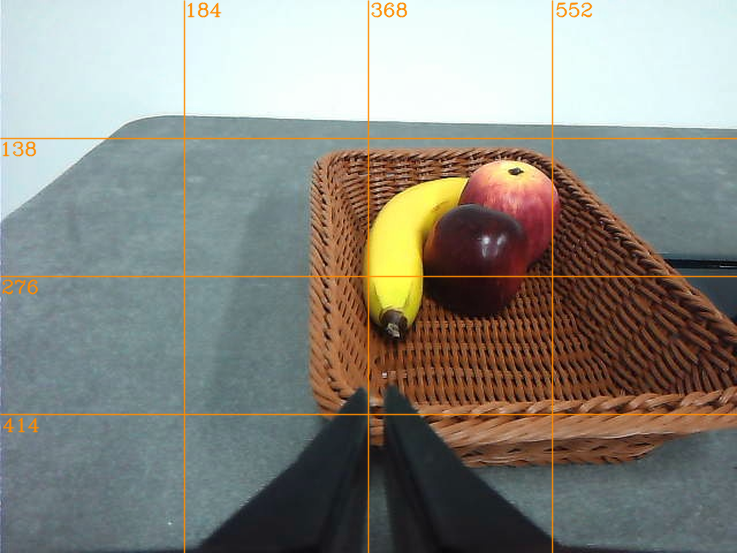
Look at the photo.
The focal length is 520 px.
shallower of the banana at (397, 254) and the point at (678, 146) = banana at (397, 254)
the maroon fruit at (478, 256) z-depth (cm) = 29.9
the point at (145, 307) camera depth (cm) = 34.2
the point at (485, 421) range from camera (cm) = 19.4
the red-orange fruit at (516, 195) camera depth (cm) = 33.7
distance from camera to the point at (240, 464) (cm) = 24.2
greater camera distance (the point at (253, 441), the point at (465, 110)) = point at (465, 110)
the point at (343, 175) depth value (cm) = 41.1
